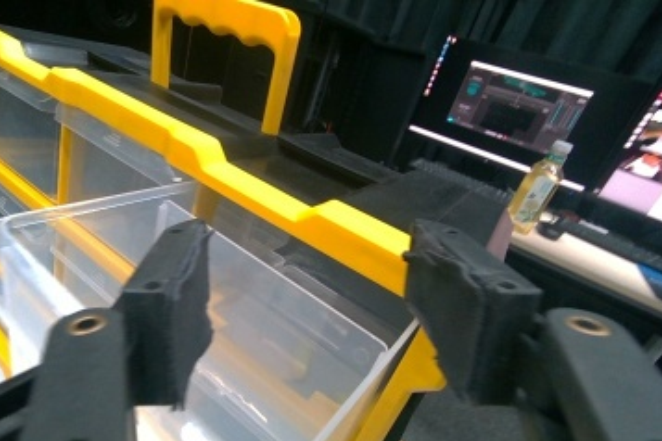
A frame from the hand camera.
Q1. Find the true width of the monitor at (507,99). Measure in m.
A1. Around 0.355 meters across.

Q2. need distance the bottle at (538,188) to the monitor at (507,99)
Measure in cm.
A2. Close to 49.4 centimeters.

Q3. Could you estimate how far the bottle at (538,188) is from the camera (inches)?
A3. 39.2 inches or so.

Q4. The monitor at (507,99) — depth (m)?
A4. Around 1.344 meters.

